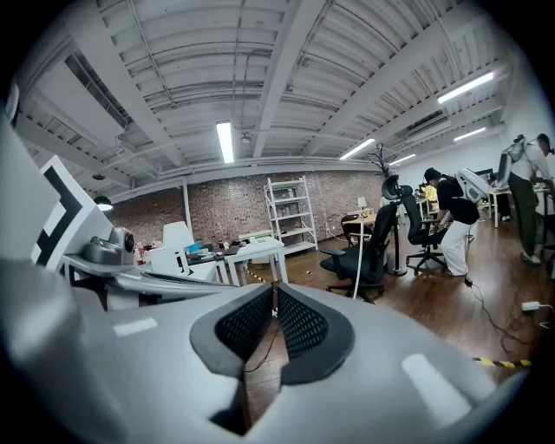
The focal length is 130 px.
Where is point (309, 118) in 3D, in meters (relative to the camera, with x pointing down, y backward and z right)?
(-2.167, -2.359, 0.712)

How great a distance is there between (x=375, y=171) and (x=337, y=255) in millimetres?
6099

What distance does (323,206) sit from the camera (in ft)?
13.52

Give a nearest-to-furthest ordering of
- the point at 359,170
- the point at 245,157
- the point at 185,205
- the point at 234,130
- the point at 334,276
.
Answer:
the point at 334,276 → the point at 234,130 → the point at 185,205 → the point at 245,157 → the point at 359,170

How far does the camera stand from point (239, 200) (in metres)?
3.46

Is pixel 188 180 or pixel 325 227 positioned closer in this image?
pixel 188 180

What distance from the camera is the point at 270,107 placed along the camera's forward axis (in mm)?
1580

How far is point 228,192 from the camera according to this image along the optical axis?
338.7 cm

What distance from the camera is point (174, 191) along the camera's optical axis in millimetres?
2981

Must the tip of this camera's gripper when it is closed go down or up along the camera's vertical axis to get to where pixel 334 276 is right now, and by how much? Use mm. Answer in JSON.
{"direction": "down", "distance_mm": 822}

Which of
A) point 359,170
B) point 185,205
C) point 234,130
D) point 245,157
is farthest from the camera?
point 359,170

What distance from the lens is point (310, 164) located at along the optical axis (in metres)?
4.04

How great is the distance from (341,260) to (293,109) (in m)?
2.68

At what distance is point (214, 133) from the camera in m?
2.25

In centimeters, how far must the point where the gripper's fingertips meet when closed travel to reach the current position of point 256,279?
236.6

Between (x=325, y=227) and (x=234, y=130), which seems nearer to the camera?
(x=234, y=130)

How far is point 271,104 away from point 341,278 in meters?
2.32

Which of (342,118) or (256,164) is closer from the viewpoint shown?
(342,118)

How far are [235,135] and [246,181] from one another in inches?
50.12

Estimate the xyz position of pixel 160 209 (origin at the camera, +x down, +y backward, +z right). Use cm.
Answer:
(-26.5, -287.5, -312.3)

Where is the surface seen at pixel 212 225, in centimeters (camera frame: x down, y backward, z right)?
(15.3, -323.8, -165.5)

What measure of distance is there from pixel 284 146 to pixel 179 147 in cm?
265.3

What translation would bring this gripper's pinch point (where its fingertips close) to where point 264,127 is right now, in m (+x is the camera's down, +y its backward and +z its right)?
(-1.661, -1.897, -0.186)

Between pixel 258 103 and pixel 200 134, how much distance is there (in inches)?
50.81

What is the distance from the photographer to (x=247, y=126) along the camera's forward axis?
230.5 centimetres

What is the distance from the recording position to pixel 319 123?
2.56m

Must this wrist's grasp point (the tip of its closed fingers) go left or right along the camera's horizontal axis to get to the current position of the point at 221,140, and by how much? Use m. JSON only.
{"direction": "left", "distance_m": 0.847}
